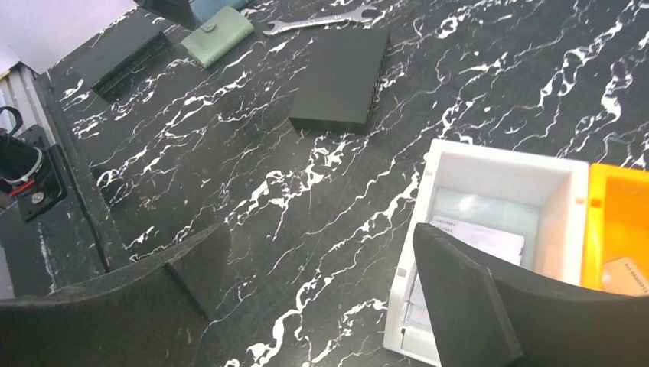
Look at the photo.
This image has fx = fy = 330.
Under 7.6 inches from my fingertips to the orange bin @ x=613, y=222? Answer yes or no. No
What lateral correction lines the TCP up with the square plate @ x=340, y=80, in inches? It comes to 1.3 inches right.
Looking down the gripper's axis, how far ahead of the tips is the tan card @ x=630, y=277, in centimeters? Roughly 3.4 centimeters.
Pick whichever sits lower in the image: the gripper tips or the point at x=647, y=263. The point at x=647, y=263 is lower in the image.
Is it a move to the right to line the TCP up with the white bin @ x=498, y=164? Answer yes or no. Yes
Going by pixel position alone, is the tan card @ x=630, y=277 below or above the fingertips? In the image, the tan card @ x=630, y=277 is below the fingertips.
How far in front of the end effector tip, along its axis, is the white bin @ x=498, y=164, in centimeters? 11.1 centimeters or so.
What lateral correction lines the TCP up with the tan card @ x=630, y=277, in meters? From here, 0.267 meters right.
